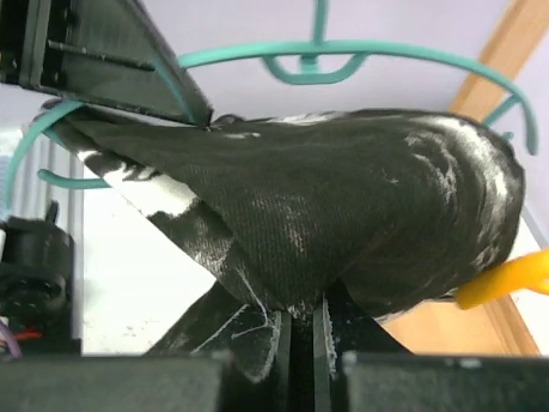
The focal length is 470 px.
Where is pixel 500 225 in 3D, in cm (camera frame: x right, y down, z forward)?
(8.6, 0.8, 17.1)

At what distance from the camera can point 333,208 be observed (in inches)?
4.42

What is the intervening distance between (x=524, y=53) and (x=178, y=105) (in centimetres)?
34.2

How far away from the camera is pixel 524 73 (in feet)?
2.594

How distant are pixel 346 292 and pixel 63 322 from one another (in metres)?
0.558

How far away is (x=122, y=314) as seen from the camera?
1.996 ft

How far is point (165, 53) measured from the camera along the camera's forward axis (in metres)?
0.243

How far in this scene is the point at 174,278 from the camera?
0.644 metres

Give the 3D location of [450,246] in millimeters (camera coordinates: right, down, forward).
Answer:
(60, 14, 156)

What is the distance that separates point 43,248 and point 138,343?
0.167m

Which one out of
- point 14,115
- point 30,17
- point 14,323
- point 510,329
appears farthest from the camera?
point 14,115

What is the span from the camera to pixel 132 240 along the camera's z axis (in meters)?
0.671

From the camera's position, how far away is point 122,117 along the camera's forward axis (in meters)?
0.257

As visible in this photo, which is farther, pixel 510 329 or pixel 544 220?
pixel 544 220

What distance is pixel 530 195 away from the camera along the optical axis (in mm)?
804

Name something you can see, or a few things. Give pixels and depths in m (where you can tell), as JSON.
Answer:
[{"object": "black trousers", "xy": [361, 204], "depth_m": 0.118}, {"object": "teal hanger", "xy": [313, 54]}]

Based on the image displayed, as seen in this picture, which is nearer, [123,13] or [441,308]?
[123,13]

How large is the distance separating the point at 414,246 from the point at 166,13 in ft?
1.993
